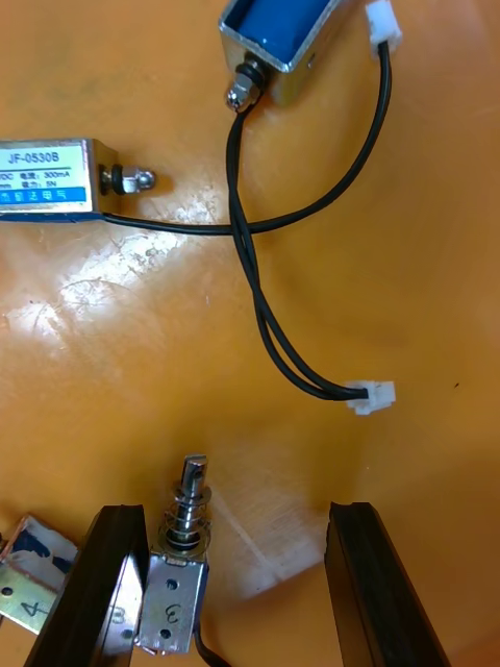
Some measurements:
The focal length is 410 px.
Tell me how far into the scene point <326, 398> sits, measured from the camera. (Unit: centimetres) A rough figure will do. 7 centimetres
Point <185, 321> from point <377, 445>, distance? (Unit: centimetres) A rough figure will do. 6 centimetres
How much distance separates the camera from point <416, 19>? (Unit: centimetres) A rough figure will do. 8 centimetres
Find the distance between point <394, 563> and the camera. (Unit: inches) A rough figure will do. 3 inches
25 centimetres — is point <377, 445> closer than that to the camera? Yes
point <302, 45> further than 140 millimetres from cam No
